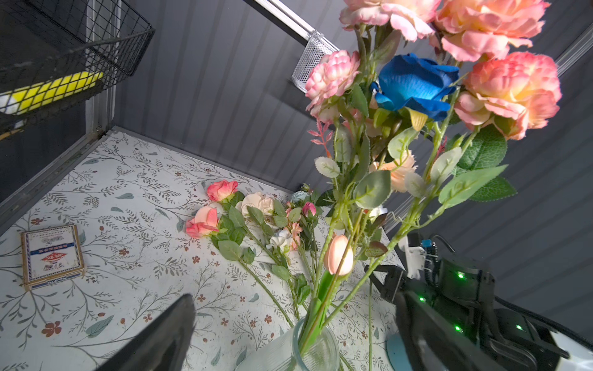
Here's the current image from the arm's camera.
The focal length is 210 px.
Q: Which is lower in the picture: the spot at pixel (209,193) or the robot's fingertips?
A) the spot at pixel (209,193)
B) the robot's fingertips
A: B
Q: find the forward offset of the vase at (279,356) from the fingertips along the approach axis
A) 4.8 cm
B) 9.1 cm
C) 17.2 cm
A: B
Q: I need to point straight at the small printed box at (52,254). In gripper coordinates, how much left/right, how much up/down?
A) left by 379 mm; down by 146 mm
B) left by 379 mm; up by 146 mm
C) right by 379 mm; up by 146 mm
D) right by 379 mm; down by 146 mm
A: A
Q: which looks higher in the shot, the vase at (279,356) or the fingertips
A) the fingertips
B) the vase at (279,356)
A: A
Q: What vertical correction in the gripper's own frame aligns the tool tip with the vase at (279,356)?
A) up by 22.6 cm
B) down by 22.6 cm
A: B
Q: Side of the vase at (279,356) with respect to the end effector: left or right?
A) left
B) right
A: A
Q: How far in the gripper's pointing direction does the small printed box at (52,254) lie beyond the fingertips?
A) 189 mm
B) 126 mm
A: A
